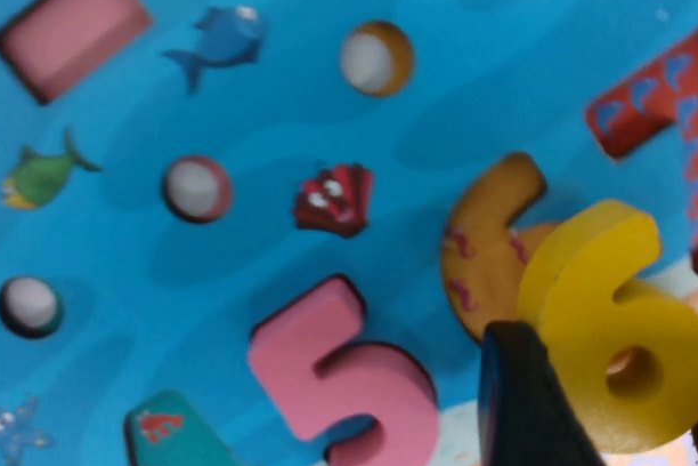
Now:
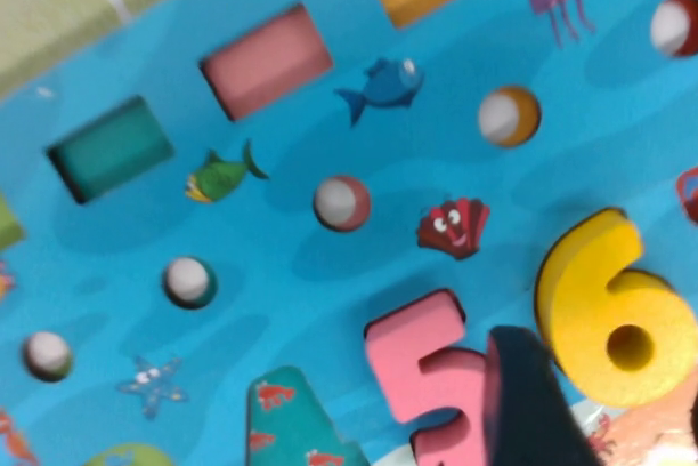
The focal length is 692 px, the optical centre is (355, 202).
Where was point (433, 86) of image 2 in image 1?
[281, 32]
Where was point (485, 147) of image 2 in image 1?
[355, 100]
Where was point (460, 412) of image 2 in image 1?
[374, 419]
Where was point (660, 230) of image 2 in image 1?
[575, 172]
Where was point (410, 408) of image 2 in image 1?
[313, 421]
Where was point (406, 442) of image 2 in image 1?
[320, 459]
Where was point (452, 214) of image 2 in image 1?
[329, 185]
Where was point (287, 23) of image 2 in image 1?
out of view
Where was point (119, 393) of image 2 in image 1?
out of view
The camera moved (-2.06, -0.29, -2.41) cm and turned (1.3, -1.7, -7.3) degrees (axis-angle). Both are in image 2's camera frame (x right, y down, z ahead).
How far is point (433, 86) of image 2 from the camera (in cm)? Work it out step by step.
Same point in image 1: (281, 32)
Lens distortion: small
Corrected for the turn = (281, 32) rotated by (-1.3, 1.7, 7.3) degrees = (323, 42)
Shift in x = 323 - 433 = -110 px
Pixels from centre = 323 - 355 = -32 px
Depth = (focal length × move right - pixels from centre × move ahead) / shift = (692 × (-2.06) - (-32) × (-2.41)) / (-110) = (-1425.52 - 77.12) / (-110) = -1502.64 / (-110) = 13.7 cm
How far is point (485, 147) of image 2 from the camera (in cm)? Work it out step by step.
Same point in image 1: (355, 100)
Lens distortion: small
Corrected for the turn = (355, 100) rotated by (-1.3, 1.7, 7.3) degrees = (387, 118)
Shift in x = 387 - 485 = -98 px
Pixels from centre = 387 - 355 = 32 px
Depth = (focal length × move right - pixels from centre × move ahead) / shift = (692 × (-2.06) - 32 × (-2.41)) / (-98) = (-1425.52 - (-77.12)) / (-98) = -1348.4 / (-98) = 13.8 cm
